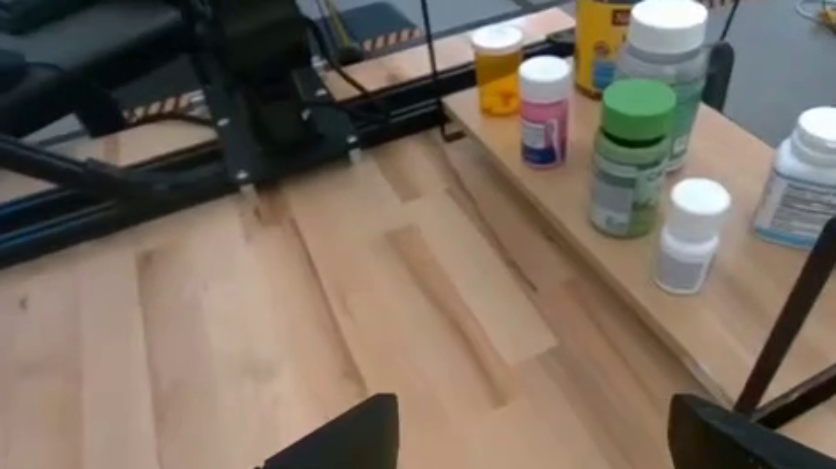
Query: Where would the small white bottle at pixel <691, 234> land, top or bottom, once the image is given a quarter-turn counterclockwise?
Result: Top
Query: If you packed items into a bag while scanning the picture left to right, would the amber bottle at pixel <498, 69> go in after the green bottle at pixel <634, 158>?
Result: No
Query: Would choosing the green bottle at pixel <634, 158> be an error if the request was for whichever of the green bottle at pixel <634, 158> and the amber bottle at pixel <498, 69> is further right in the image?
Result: No
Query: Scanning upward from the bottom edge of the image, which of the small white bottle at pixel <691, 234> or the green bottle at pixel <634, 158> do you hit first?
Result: The small white bottle
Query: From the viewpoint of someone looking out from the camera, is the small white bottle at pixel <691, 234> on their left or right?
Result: Right
